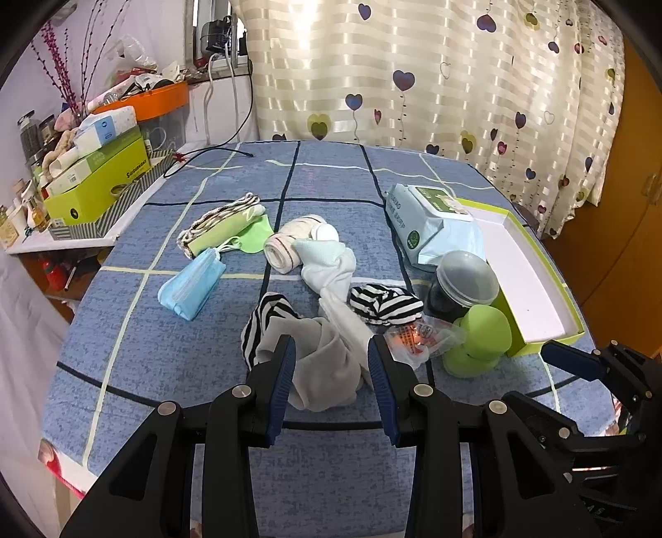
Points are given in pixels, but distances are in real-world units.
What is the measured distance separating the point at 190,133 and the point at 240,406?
861mm

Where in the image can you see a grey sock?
[326, 365]

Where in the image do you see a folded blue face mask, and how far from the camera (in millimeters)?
(191,285), 231 millimeters

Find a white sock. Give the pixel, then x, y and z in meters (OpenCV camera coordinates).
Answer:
(331, 272), at (0.002, -0.005, 0.230)

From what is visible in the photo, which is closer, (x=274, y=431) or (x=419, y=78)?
(x=274, y=431)

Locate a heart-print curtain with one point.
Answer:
[456, 74]

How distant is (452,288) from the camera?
216 millimetres

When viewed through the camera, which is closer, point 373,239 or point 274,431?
point 274,431

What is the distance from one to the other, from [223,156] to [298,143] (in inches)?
7.44

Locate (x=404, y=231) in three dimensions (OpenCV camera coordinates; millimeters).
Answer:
(99, -61, 322)

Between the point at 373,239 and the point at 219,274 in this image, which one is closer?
the point at 219,274

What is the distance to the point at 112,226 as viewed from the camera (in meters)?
0.342

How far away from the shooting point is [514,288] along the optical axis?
296mm

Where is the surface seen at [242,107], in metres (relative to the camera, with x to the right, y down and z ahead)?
(-0.257, -0.504, 0.599)

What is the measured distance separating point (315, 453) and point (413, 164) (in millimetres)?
608

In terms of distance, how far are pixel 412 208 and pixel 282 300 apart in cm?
20.4

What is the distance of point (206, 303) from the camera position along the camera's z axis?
25.0 centimetres

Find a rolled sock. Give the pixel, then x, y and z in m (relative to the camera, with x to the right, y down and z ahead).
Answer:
[285,248], at (-0.045, -0.030, 0.260)

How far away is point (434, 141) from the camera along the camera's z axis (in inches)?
25.26

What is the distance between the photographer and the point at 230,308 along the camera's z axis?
248mm

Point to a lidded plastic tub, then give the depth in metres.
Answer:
(465, 285), 0.218 metres

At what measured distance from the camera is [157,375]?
188 millimetres

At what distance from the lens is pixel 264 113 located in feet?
1.752
